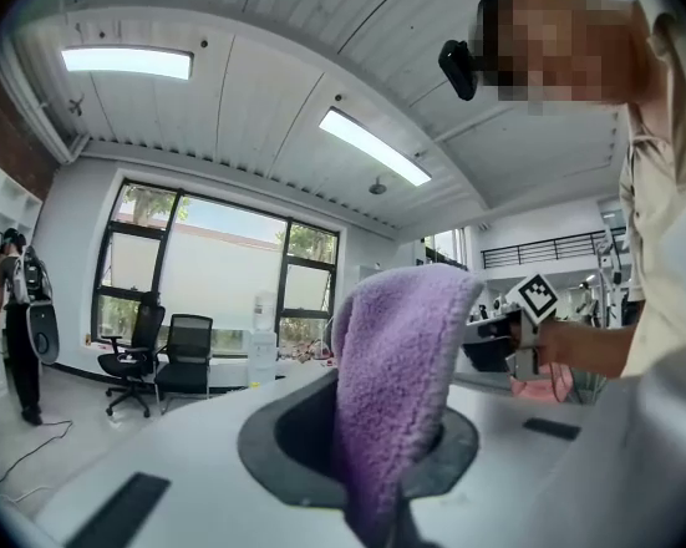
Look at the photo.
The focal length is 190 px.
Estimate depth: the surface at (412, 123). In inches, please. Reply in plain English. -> The surface at (412, 123) sits 49.4in from the camera.
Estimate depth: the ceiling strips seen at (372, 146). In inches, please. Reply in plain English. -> The ceiling strips seen at (372, 146) sits 54.8in from the camera.
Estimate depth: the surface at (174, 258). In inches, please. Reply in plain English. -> The surface at (174, 258) sits 82.0in from the camera.
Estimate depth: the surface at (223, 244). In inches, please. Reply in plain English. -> The surface at (223, 244) sits 97.9in from the camera.
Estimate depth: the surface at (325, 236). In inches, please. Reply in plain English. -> The surface at (325, 236) sits 134.3in from the camera.
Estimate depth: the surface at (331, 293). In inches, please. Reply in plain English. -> The surface at (331, 293) sits 130.1in from the camera.
